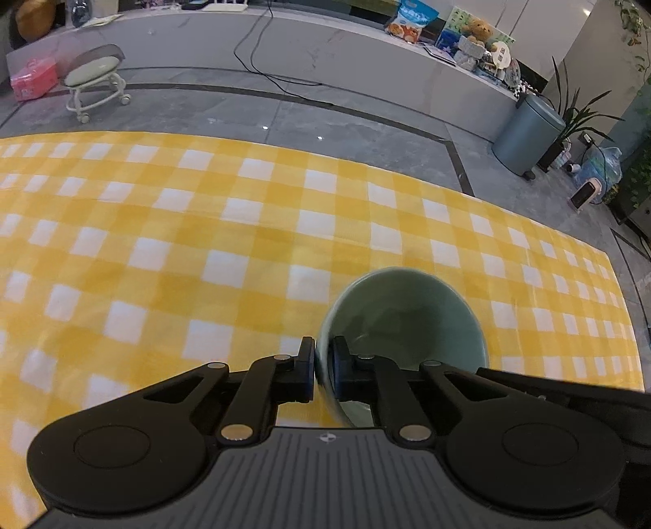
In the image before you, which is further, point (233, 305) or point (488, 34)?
point (488, 34)

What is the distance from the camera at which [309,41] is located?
101.3 cm

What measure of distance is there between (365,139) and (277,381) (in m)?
1.079

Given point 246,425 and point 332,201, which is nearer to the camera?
point 246,425

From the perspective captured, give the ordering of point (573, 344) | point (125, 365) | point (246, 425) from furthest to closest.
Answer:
point (573, 344) → point (125, 365) → point (246, 425)

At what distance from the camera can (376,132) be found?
107.4cm

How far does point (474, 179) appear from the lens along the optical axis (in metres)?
1.095

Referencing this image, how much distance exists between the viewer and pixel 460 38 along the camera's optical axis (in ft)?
3.421

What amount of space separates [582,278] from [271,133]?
0.940 m

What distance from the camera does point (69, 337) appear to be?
14.3 cm

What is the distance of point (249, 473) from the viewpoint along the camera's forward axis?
0.048m

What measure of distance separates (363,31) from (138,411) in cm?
145.8

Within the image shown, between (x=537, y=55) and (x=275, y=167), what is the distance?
1807 mm

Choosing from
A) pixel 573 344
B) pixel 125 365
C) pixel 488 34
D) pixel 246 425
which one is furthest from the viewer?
pixel 488 34

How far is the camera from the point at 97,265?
0.173 m

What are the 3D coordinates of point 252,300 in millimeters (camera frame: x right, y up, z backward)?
(-48, -18, -192)

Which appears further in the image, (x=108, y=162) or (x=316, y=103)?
(x=316, y=103)

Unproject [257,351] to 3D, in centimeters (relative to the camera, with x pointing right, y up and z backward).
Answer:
(-4.2, -4.8, -17.6)

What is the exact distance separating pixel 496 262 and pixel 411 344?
0.160 m

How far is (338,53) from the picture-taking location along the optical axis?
1062 millimetres

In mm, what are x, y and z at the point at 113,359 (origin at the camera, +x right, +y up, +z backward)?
(-130, -53, -147)

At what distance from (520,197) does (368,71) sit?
2.923ft

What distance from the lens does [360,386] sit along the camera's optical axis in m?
0.095
